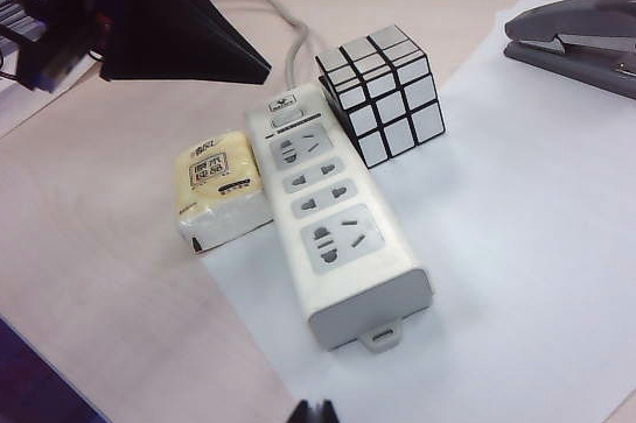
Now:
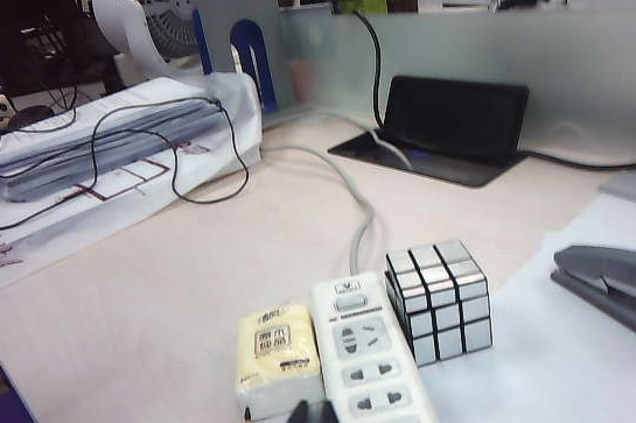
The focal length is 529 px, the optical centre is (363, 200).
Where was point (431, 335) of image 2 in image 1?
[376, 130]
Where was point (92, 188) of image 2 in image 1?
[0, 70]
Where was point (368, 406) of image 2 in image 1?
[312, 205]
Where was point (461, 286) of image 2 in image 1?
[399, 67]
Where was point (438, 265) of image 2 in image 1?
[372, 53]
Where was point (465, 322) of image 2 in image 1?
[411, 109]
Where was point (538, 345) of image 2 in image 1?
[494, 121]
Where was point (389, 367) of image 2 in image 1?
[332, 166]
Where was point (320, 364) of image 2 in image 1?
[261, 181]
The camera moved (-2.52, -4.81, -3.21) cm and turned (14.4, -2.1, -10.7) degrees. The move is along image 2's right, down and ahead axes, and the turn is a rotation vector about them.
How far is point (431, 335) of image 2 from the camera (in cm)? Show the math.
Match in image 1: (376, 130)
Lens distortion: small
Without the rotation = (376, 130) rotated by (-14.4, 2.1, 10.7) degrees = (396, 268)
Shift in y = 268 - 335 = -67 px
Pixels from centre = 268 - 200 = 68 px
Depth = (focal length · move down - pixels from centre · move ahead) / shift = (529 · (-4.81) - 68 · (-3.21)) / (-67) = (-2544.49 - (-218.28)) / (-67) = -2326.21 / (-67) = 34.7 cm
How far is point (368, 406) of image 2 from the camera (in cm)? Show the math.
Match in image 1: (312, 205)
Lens distortion: small
Without the rotation = (312, 205) rotated by (-14.4, 2.1, 10.7) degrees = (317, 332)
Shift in y = 332 - 406 = -74 px
Pixels from centre = 332 - 200 = 132 px
Depth = (focal length · move down - pixels from centre · move ahead) / shift = (529 · (-4.81) - 132 · (-3.21)) / (-74) = (-2544.49 - (-423.72)) / (-74) = -2120.77 / (-74) = 28.7 cm
